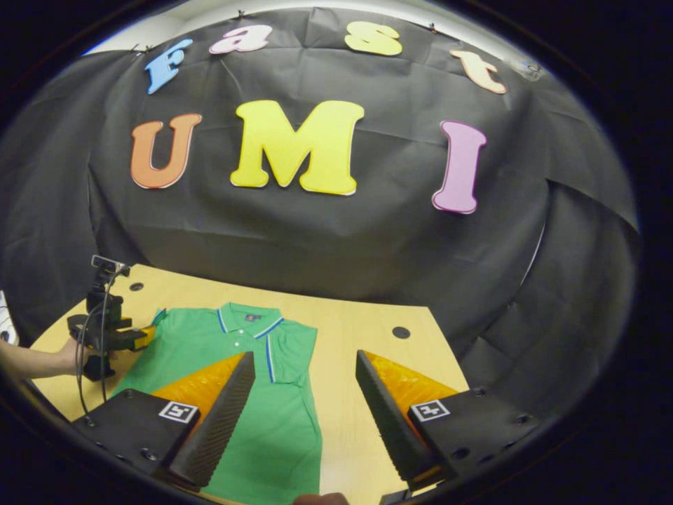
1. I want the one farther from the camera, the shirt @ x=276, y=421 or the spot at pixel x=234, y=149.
spot at pixel x=234, y=149
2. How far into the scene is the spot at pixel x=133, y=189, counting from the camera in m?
0.514
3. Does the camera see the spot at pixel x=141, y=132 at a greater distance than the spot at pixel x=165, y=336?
Yes.
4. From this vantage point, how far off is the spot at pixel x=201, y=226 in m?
0.594
